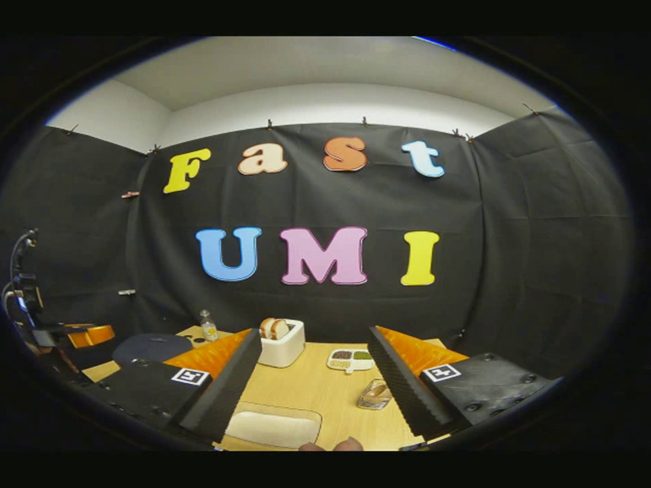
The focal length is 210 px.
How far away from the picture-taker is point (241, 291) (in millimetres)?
860

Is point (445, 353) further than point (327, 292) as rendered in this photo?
No

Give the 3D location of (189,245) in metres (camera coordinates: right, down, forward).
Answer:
(-0.672, -0.009, 0.856)

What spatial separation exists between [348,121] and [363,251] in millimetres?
731

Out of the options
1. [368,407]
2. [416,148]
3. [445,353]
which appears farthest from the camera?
[416,148]

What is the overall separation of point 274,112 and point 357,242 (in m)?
0.915

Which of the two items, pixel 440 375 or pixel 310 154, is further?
pixel 310 154

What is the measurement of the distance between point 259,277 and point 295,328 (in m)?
0.302

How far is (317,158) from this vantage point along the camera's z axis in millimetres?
816

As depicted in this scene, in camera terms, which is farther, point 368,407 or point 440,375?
point 368,407

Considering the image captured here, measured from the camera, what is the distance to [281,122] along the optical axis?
0.851m

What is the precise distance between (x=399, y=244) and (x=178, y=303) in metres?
1.168

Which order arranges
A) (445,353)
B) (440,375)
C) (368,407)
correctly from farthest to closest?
1. (368,407)
2. (445,353)
3. (440,375)

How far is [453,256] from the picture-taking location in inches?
31.44

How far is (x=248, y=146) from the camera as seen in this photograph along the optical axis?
2.725ft

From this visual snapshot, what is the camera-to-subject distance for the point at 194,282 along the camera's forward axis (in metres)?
0.877

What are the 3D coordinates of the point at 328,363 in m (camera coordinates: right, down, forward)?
(0.019, 0.484, 0.619)

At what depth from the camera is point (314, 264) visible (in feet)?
2.727

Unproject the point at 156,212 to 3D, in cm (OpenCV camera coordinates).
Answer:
(-85.8, -21.3, 75.8)

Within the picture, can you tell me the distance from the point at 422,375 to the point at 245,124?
4.083 ft

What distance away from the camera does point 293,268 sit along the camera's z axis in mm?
837

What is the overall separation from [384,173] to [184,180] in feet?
3.179

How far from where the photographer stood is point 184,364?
0.218 ft
